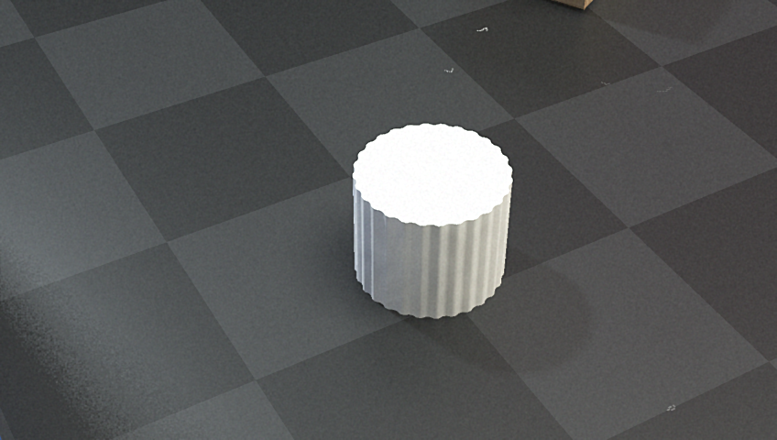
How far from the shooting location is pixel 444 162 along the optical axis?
27.8 cm

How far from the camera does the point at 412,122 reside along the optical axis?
13.09 inches

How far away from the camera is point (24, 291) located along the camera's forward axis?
0.29m

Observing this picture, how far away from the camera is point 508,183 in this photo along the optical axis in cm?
27.3

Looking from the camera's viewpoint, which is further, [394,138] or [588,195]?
[588,195]

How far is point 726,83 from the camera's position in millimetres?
346

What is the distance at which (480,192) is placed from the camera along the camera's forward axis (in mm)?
271

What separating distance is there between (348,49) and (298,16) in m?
0.02

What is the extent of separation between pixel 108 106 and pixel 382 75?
0.07 m

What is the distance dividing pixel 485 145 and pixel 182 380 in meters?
0.08

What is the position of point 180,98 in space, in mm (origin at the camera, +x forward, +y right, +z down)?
(340, -54, -32)

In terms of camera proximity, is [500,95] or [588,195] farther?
[500,95]

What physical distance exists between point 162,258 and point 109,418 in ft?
0.15

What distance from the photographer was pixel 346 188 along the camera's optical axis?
1.027 feet

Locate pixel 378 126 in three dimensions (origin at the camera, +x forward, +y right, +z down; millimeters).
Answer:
(331, -2, -24)

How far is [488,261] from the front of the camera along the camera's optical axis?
0.28 meters

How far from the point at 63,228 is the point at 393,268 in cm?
8.2

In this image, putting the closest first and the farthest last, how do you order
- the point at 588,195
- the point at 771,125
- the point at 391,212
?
the point at 391,212 → the point at 588,195 → the point at 771,125

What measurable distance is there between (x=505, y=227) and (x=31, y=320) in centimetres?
10.4

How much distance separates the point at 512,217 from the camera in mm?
305

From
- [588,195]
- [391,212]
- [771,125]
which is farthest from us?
[771,125]

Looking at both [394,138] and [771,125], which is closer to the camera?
[394,138]

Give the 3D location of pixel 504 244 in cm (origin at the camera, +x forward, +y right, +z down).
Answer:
(28.1, 2.5, 0.5)
